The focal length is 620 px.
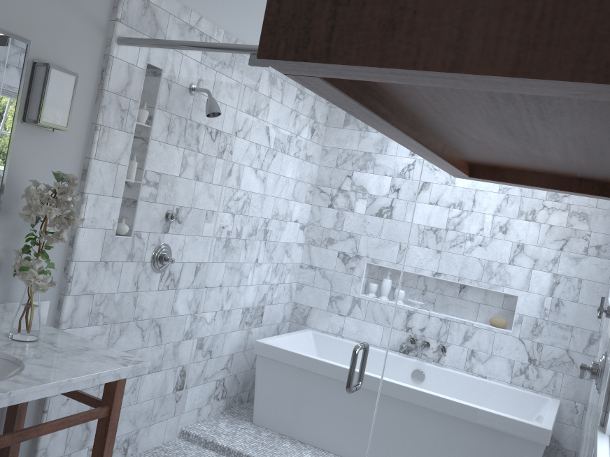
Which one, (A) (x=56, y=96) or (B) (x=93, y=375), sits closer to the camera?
(B) (x=93, y=375)

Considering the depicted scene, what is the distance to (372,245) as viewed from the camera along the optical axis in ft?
21.4

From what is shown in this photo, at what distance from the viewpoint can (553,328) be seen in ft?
19.6

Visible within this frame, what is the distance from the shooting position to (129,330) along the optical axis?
5.26 m

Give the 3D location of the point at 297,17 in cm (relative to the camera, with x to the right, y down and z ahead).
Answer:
(0, -14, 41)

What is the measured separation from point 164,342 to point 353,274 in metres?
2.08

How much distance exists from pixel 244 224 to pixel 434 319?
208 cm

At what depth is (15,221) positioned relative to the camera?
8.59ft

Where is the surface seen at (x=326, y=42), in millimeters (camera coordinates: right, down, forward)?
(14, -122, 403)

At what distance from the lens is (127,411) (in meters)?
5.10

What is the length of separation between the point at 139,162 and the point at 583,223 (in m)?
4.55

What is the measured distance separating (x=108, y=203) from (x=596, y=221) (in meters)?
4.89

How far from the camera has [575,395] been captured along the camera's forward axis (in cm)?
574

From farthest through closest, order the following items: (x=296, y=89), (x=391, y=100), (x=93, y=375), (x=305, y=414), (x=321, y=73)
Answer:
(x=296, y=89)
(x=305, y=414)
(x=93, y=375)
(x=391, y=100)
(x=321, y=73)

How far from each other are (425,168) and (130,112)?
321 centimetres

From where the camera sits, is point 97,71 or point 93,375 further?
point 97,71

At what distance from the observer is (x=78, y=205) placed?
2889 millimetres

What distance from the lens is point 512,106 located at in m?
0.51

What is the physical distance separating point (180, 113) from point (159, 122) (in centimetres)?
24

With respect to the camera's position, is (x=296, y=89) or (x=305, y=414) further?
(x=296, y=89)

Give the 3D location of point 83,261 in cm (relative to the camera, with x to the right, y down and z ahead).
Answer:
(-195, 29, 550)

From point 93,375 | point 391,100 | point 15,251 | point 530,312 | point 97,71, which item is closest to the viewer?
point 391,100

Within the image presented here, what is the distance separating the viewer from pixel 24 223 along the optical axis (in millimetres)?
2660
